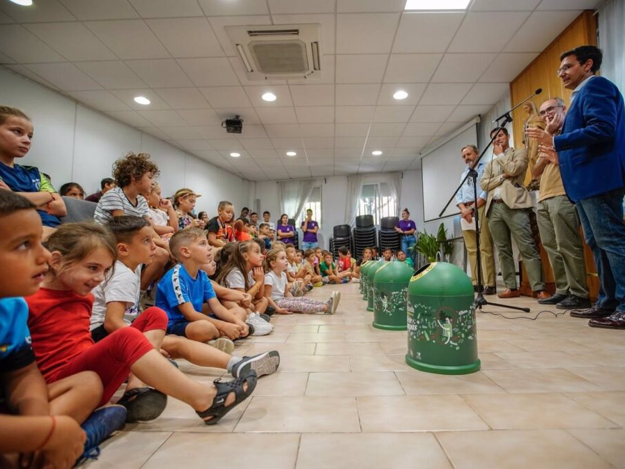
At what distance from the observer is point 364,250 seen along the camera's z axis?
8059 millimetres

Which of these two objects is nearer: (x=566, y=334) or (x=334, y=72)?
(x=566, y=334)

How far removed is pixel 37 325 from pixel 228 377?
685mm

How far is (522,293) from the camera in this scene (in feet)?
11.8

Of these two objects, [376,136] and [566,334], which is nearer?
[566,334]

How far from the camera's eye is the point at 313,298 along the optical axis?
4144 millimetres

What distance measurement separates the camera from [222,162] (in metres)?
8.02

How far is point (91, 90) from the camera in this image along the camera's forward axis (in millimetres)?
4590

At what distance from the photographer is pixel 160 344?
3.97 ft

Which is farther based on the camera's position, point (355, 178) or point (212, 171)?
point (355, 178)

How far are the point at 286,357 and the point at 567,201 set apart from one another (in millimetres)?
2507

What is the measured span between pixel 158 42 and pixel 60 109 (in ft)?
7.16

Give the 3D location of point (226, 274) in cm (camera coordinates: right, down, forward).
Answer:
(-68, 32, 262)

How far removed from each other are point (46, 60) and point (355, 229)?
676 centimetres

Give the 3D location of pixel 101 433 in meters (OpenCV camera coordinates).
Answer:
(-0.54, 0.51, 0.86)

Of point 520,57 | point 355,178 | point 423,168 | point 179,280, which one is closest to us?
point 179,280

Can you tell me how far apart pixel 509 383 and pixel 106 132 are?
6194 mm

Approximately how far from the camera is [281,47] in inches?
140

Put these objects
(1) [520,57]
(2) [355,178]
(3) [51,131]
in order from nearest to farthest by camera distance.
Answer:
(1) [520,57]
(3) [51,131]
(2) [355,178]

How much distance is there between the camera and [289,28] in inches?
129

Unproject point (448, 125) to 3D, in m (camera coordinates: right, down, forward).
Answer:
(2.45, -1.96, 5.78)

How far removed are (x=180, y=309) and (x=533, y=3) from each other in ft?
12.7

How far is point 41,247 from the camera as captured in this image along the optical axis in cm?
68
